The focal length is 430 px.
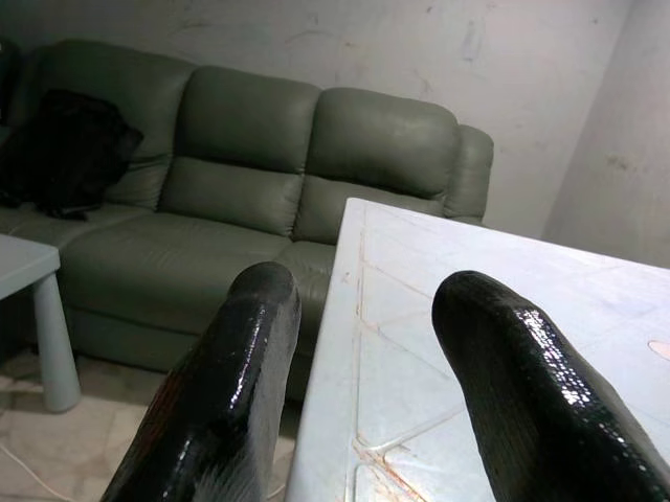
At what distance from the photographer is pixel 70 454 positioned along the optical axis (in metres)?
0.956

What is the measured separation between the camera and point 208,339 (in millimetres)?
69

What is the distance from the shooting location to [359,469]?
23.9 centimetres

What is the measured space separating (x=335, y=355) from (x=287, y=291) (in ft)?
0.855

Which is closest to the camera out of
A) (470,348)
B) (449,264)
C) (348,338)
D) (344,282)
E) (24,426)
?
(470,348)

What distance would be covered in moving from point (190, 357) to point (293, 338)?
35 millimetres

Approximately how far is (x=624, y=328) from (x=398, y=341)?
318 mm

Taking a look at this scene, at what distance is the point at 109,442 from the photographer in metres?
1.004

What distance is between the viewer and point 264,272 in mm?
92

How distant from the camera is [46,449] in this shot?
0.956m

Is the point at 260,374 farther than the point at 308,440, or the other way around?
the point at 308,440

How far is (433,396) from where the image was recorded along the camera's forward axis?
312 mm

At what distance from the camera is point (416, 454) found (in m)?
0.257

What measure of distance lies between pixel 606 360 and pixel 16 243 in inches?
43.88

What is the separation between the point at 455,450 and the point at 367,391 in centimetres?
6.9

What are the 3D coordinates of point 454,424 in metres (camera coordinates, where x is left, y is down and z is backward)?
(-0.079, 0.120, -0.289)

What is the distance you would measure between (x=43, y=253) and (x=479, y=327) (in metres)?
1.077

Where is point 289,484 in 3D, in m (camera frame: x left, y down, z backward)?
(0.026, 0.125, -0.223)

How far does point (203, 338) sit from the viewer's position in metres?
0.070

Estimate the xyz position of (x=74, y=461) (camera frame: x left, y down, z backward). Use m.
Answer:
(0.588, 0.478, -0.943)

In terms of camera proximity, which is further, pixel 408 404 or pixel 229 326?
pixel 408 404

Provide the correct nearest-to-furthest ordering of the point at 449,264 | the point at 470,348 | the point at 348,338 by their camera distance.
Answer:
the point at 470,348, the point at 348,338, the point at 449,264

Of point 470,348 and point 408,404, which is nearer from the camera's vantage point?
point 470,348
